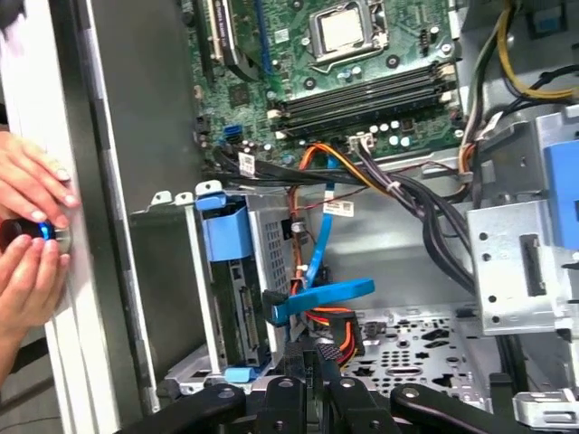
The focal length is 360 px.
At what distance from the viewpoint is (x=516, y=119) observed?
0.960 ft

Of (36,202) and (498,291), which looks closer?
(498,291)

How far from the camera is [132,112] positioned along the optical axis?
262 mm

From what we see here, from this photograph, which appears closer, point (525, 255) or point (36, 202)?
point (525, 255)

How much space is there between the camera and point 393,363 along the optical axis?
0.818 feet

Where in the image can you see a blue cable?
[321, 299]

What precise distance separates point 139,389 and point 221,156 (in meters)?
0.184

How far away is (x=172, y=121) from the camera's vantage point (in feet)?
1.067

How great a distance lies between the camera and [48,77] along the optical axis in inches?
17.89

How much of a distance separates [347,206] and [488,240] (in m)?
0.137

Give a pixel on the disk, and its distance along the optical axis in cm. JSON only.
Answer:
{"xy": [240, 308], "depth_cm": 22.1}

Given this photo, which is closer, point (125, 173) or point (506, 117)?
point (125, 173)

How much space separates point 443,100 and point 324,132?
0.102m

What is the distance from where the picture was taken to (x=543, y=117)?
0.160m

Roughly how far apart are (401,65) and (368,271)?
0.190 metres

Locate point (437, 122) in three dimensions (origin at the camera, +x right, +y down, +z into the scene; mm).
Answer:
(128, -85, 305)

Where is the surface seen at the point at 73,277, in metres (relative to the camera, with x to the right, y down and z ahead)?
(-0.279, 0.072, 0.464)

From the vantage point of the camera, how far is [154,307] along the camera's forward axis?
264 mm

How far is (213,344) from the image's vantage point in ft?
0.741
